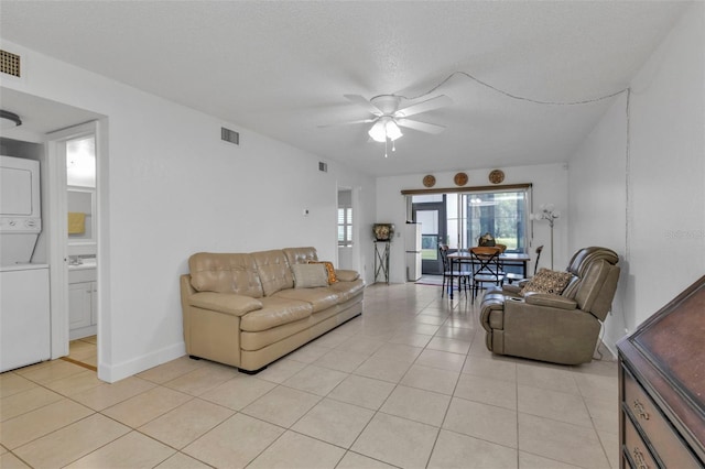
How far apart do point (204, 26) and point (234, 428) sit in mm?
2507

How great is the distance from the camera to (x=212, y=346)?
2932 mm

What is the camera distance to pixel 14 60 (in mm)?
2146

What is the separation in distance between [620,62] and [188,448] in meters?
3.90

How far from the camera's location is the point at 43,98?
2316 millimetres

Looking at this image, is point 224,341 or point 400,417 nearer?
point 400,417

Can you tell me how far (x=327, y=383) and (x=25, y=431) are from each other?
1.94 meters

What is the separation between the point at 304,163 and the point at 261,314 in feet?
9.68

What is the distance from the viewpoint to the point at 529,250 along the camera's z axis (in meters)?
6.28

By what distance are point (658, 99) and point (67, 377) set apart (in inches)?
201

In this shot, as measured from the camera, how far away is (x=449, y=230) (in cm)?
778

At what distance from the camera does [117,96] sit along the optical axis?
2.71 m

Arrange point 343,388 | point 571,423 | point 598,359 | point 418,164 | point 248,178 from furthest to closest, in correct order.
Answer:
1. point 418,164
2. point 248,178
3. point 598,359
4. point 343,388
5. point 571,423

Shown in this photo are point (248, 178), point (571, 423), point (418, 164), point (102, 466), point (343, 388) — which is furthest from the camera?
point (418, 164)

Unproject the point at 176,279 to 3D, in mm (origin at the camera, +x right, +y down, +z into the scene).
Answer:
(-1739, 441, 3188)

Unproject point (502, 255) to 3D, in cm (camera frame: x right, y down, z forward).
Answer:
(285, 41, 611)

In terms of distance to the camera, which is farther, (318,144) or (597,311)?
(318,144)

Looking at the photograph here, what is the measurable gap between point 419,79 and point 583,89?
5.09 feet

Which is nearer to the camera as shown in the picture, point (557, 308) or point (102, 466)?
point (102, 466)

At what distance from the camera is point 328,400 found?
237 centimetres

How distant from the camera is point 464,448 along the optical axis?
6.00ft

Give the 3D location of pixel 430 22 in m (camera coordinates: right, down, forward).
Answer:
(0.46, -1.26, 1.92)

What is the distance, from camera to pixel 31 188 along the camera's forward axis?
10.3ft
